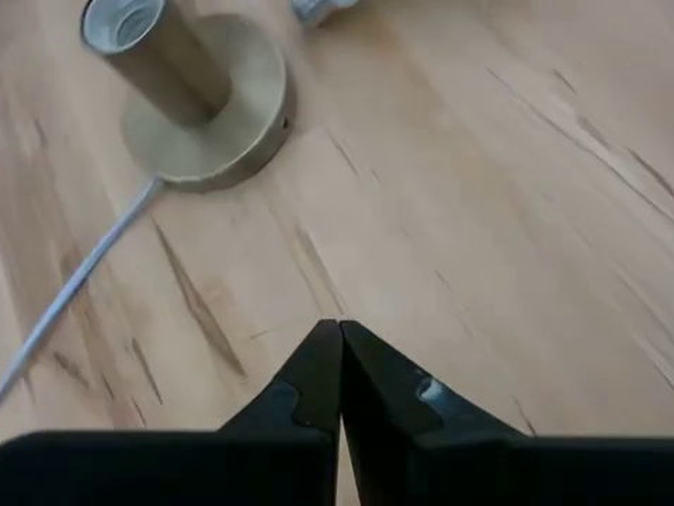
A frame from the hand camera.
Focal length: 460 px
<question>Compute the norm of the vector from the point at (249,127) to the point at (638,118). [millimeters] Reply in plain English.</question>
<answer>I'd say 169 mm.</answer>
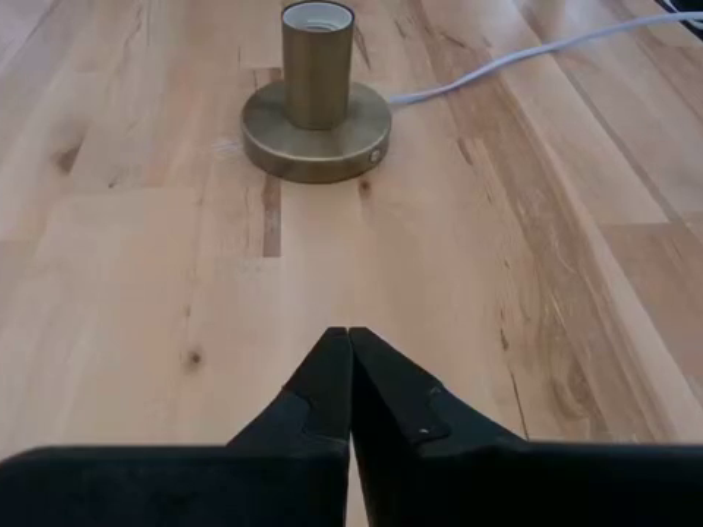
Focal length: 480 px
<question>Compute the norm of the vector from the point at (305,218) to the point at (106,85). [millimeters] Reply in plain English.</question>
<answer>I'd say 209 mm.</answer>
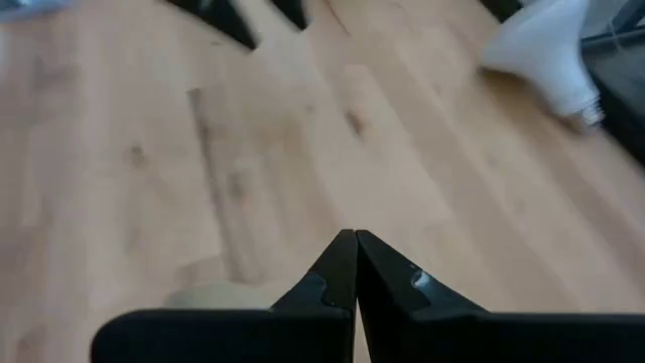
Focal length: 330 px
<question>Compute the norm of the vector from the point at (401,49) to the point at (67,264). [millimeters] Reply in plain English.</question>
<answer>I'd say 350 mm.</answer>
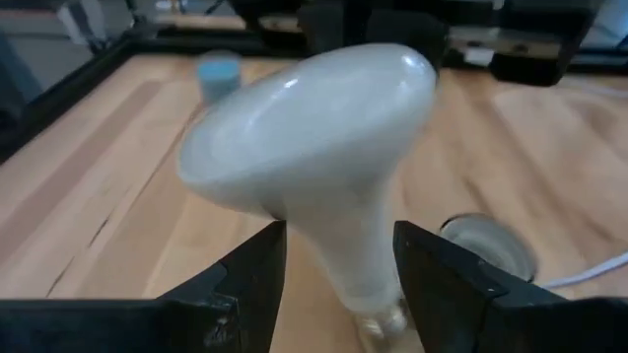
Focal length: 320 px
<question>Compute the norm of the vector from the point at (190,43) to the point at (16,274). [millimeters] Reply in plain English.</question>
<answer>I'd say 353 mm.</answer>
